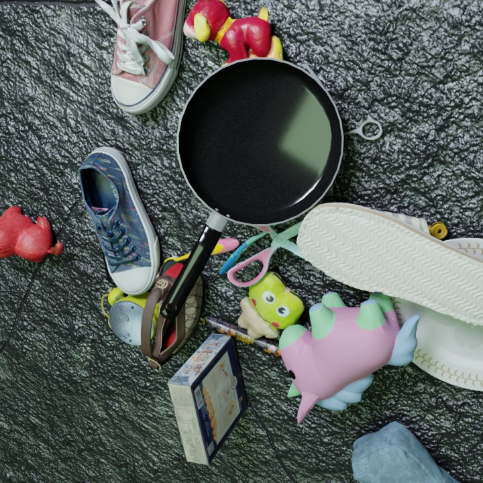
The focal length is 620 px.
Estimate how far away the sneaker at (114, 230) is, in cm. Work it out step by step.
Opposite edges: (96, 148), (146, 292)
Actual span across the view ~ 22.8 cm
Span in the image = sqrt((146 - 96)**2 + (292 - 148)**2) = 152 px
Distance from the camera = focal length * actual span / span in the image = 620 * 22.8 / 152 = 93.0 cm
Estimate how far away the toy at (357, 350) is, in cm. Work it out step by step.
Opposite edges: (298, 409), (419, 316)
Actual span across the view ~ 21.0 cm
Span in the image = sqrt((419 - 298)**2 + (409 - 316)**2) = 153 px
Distance from the camera = focal length * actual span / span in the image = 620 * 21.0 / 153 = 85.1 cm
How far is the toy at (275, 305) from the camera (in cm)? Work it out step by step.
Opposite edges: (249, 336), (295, 293)
Actual span across the view ~ 9.4 cm
Span in the image = sqrt((295 - 249)**2 + (336 - 293)**2) = 63 px
Distance from the camera = focal length * actual span / span in the image = 620 * 9.4 / 63 = 92.5 cm
